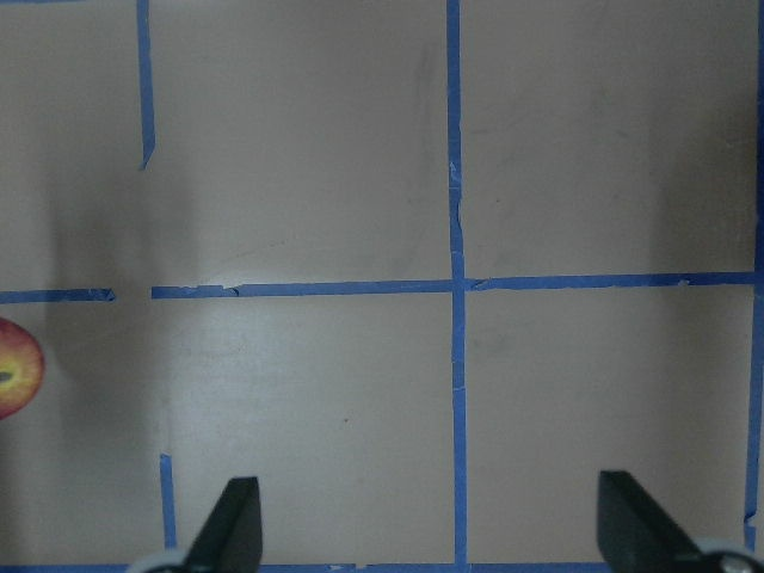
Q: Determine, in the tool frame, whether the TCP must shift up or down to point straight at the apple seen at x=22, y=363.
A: Down.
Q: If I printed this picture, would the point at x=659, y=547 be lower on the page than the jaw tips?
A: Yes.
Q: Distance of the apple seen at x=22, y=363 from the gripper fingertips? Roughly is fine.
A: 14 inches.
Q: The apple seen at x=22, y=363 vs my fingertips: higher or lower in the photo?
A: Higher.
